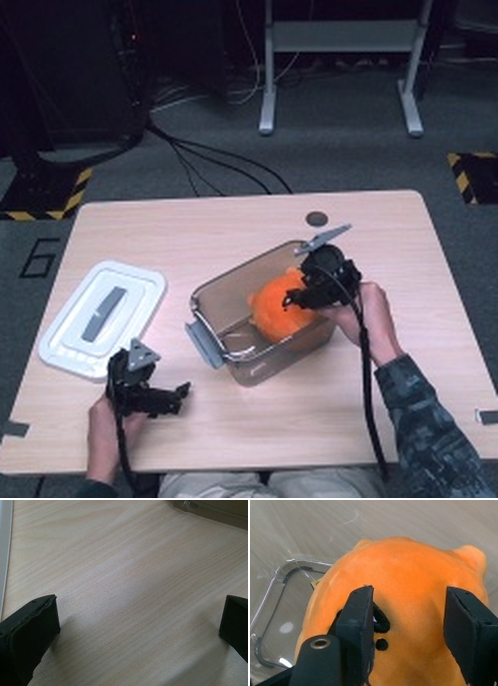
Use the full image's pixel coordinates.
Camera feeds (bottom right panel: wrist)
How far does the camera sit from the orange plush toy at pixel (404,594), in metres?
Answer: About 0.102m from the camera.
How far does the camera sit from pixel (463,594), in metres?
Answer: About 0.088m from the camera.
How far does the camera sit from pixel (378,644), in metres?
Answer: About 0.099m from the camera.
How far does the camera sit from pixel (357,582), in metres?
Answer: About 0.110m from the camera.
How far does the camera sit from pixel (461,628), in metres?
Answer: About 0.080m from the camera.
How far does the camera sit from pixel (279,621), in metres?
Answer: About 0.237m from the camera.
